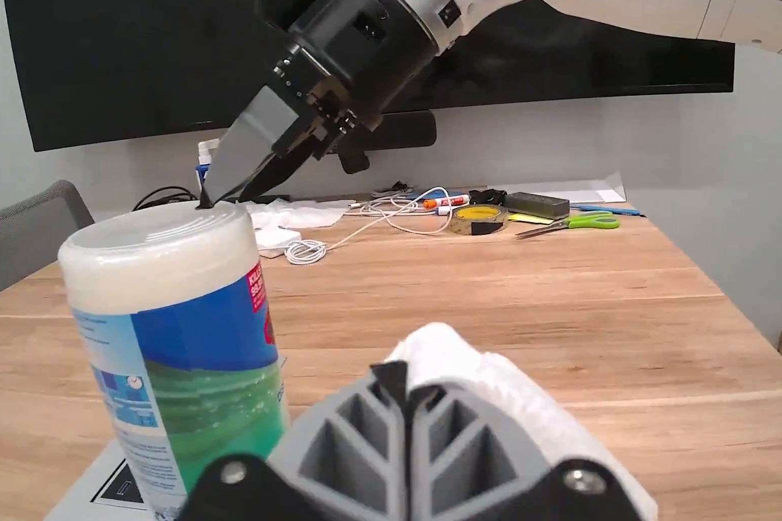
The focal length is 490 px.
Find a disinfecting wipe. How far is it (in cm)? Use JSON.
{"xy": [164, 283], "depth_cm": 22.9}
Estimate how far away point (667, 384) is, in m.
0.426
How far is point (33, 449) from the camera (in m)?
0.399
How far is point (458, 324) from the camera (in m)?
0.569
